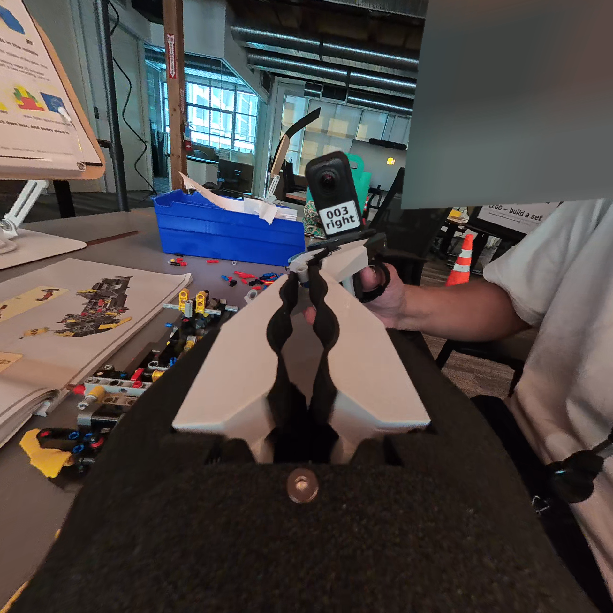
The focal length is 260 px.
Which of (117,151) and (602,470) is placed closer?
(602,470)

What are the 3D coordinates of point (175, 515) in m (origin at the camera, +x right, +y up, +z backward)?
(-0.023, -0.037, -0.046)

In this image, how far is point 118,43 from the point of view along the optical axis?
161.58 inches

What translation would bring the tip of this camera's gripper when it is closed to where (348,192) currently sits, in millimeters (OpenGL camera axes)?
(43, 103, -112)

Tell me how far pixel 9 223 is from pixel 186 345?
46.0 cm

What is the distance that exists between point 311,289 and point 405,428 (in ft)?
0.26

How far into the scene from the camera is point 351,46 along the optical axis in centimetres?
413.8

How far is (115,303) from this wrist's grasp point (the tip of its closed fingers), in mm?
296

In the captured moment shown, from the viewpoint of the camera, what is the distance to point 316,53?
14.159 feet

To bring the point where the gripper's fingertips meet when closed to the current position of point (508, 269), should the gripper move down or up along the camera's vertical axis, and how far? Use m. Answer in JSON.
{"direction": "up", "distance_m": 0.037}

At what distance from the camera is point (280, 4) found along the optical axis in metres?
3.91

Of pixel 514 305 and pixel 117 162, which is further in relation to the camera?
pixel 117 162

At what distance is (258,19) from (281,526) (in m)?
6.45

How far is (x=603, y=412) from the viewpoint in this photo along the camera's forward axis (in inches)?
8.79

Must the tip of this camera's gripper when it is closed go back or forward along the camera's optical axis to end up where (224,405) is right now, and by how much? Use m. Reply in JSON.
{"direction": "back", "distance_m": 0.084}

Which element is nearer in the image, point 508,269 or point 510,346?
point 508,269

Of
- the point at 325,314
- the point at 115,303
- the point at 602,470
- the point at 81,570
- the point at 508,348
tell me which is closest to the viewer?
the point at 81,570

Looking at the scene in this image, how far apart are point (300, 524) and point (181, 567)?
0.063 ft

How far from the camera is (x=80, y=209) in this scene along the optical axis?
3.02 m

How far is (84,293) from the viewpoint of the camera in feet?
1.09

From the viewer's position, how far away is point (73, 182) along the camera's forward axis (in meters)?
3.69

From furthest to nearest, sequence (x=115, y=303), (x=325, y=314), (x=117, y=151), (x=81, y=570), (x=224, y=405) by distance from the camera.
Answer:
(x=117, y=151) > (x=115, y=303) > (x=325, y=314) > (x=224, y=405) > (x=81, y=570)

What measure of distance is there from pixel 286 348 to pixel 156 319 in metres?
0.16

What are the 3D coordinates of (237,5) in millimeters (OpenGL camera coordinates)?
(-1104, 4789, -4089)

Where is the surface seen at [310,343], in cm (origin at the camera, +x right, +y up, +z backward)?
(0.5, -4.8, -32.9)

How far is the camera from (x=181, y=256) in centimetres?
51.5

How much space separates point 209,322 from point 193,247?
0.890 ft
